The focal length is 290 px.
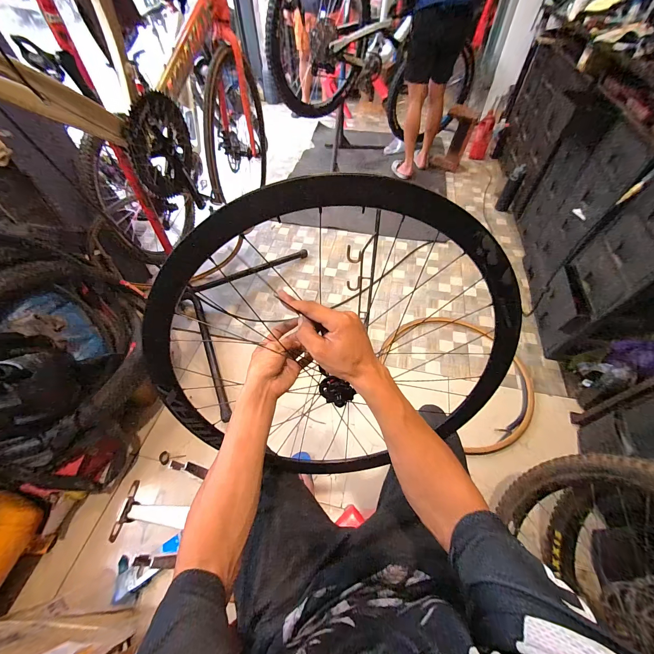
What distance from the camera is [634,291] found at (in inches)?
39.43

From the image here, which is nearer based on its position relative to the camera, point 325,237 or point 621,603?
point 621,603

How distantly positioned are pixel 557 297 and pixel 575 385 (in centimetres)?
39.0

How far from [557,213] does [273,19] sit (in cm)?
166.8

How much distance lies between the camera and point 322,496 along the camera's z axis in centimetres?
103.4

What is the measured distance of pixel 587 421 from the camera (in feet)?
3.587

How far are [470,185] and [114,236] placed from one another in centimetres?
240.7

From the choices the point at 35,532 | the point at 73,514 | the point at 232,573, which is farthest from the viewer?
the point at 73,514

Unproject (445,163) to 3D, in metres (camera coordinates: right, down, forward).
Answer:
(0.962, -1.329, 2.356)

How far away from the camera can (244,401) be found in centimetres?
42.7

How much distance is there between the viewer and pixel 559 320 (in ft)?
4.244

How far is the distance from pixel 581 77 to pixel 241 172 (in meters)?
1.789

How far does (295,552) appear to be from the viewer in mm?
512

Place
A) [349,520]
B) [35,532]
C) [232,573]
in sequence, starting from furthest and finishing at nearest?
[35,532] → [349,520] → [232,573]

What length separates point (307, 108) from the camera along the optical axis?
1.829 metres

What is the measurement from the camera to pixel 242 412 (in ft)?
1.384

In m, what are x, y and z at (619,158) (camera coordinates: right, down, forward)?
(1.173, -0.677, 1.159)

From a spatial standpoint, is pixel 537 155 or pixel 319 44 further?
pixel 537 155

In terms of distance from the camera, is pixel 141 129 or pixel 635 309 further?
pixel 635 309

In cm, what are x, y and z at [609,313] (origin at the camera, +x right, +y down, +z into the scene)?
(105.9, -5.0, 108.2)

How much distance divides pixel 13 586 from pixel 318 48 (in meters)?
2.498

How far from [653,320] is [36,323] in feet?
6.513

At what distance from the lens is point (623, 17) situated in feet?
5.369
